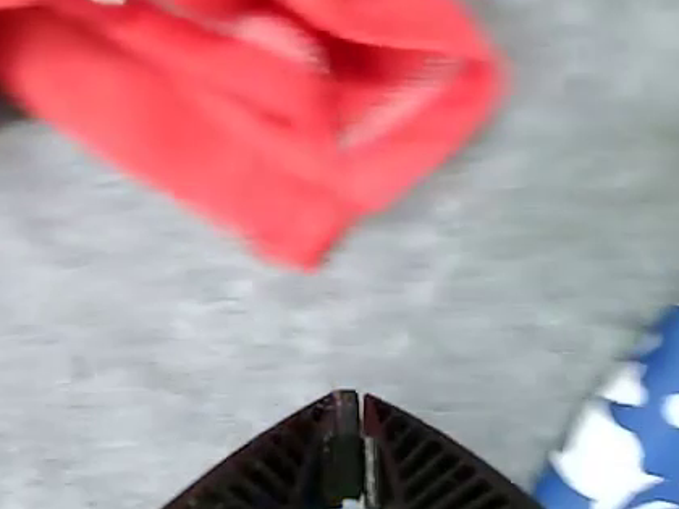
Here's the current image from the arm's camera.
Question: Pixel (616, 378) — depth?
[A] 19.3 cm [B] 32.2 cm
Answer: A

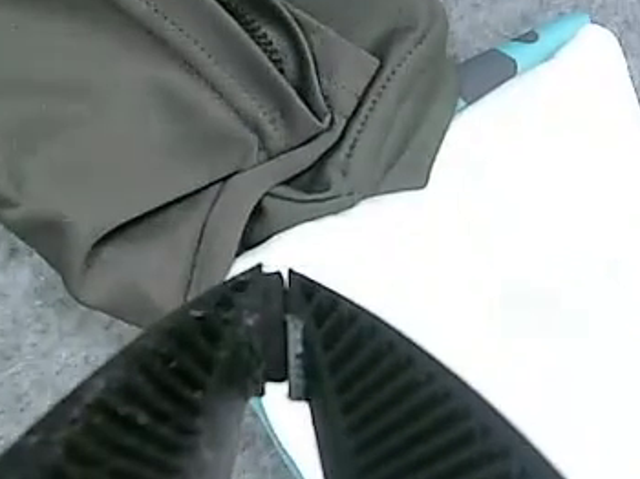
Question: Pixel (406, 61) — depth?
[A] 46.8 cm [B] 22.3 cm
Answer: B

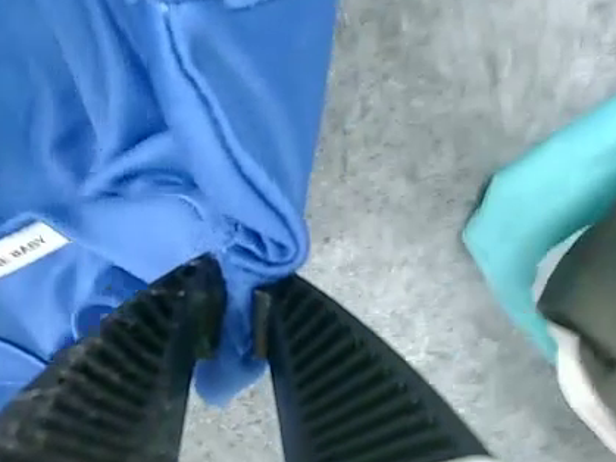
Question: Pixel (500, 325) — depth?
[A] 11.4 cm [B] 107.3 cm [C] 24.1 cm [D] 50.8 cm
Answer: C

